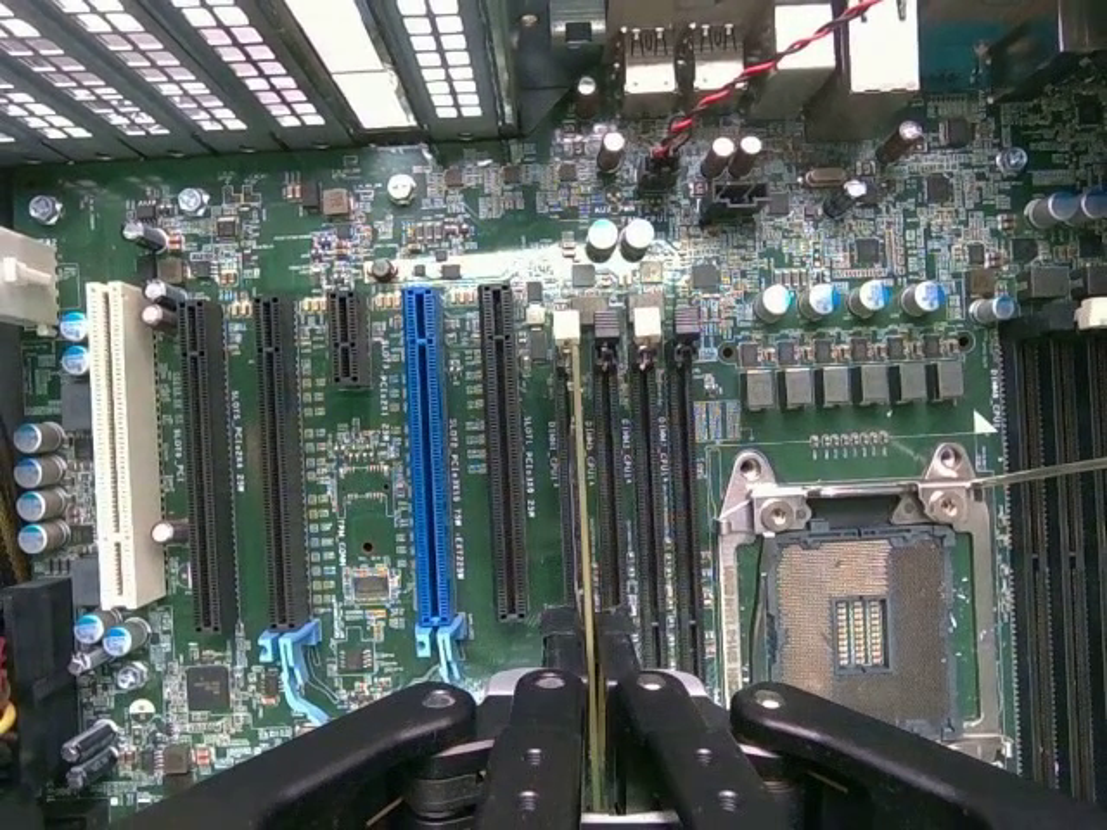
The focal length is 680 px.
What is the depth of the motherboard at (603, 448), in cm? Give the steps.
Real size ~ 26.7 cm
Edges: (39, 478), (1001, 428)
Size in pixels = sqrt((1001 - 39)**2 + (478 - 428)**2) = 963 px
Distance from the camera = focal length * real size / size in pixels = 680 * 26.7 / 963 = 18.9 cm
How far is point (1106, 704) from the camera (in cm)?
18.6
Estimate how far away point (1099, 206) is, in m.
0.184
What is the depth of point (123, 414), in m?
0.177
